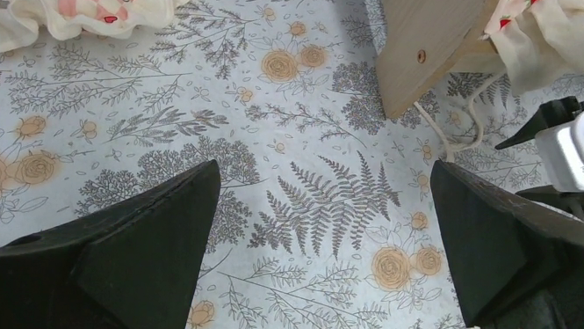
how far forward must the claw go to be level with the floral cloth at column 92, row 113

Approx. 14.7 centimeters.

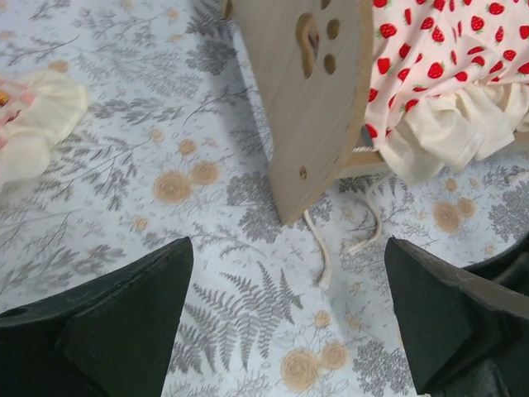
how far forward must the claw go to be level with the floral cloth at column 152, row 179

Approx. 18.9 centimeters.

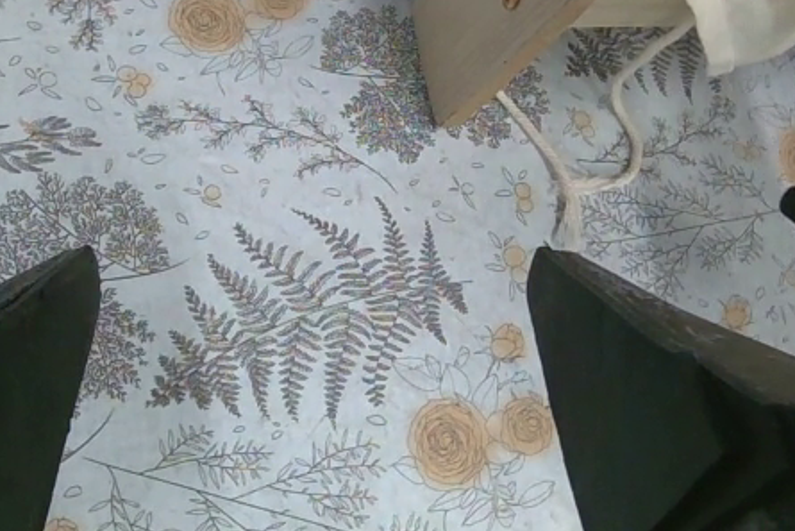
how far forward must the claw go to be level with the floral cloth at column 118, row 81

Approx. 19.0 centimeters.

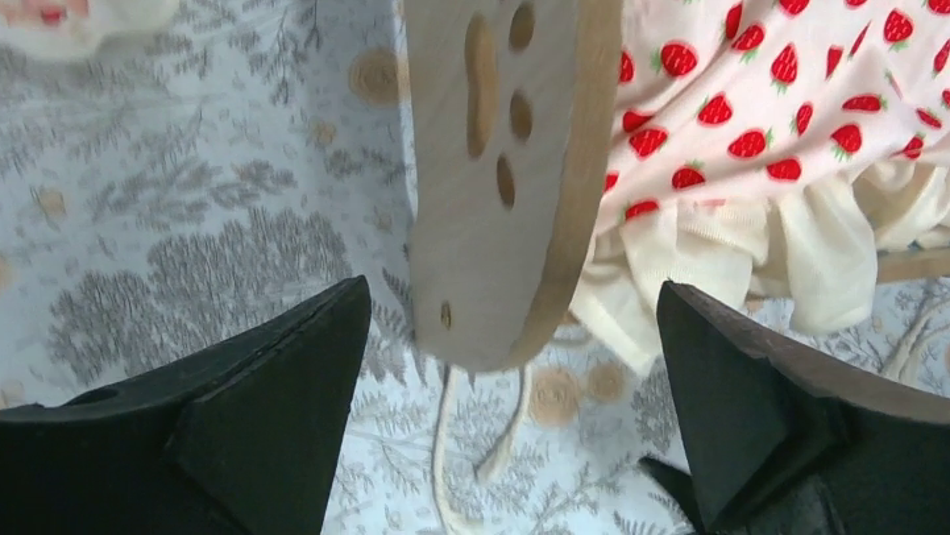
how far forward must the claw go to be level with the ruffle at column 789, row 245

Approx. 8.4 centimeters.

